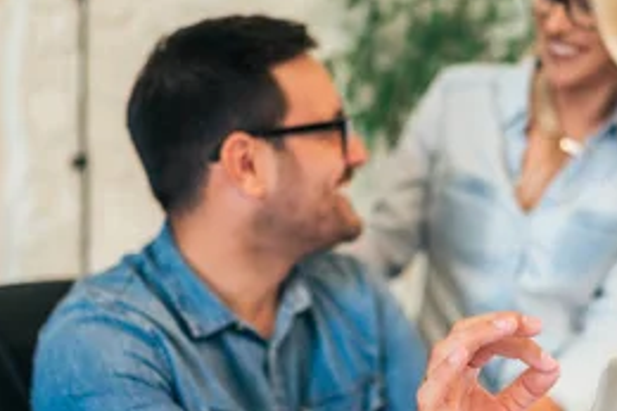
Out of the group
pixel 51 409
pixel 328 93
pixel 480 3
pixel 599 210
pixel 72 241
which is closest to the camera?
pixel 51 409

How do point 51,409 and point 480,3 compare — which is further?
point 480,3

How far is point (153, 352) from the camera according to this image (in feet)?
5.28

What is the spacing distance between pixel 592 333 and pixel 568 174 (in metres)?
0.28

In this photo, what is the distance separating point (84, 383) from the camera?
5.08 feet

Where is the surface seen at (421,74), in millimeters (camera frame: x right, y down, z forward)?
(273, -316, 3423)

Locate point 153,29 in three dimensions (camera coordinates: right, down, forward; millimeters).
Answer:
(-341, -387, 3182)

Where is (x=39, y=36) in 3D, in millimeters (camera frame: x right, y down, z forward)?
(-542, -340, 2937)

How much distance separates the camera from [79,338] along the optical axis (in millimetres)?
1582

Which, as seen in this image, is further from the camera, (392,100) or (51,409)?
(392,100)

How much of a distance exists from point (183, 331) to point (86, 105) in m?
1.41

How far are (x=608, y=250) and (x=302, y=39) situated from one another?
0.78 m

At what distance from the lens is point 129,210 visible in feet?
10.1

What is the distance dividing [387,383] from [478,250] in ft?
1.88

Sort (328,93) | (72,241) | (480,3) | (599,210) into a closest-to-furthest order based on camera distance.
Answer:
1. (328,93)
2. (599,210)
3. (72,241)
4. (480,3)

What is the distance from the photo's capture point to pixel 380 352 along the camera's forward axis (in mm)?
1943

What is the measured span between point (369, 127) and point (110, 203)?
682mm

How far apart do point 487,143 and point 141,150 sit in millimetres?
782

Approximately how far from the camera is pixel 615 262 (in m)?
2.42

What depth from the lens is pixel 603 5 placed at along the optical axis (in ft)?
7.57

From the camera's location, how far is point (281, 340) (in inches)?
70.6

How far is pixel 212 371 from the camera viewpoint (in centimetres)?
168

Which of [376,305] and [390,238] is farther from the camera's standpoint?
[390,238]
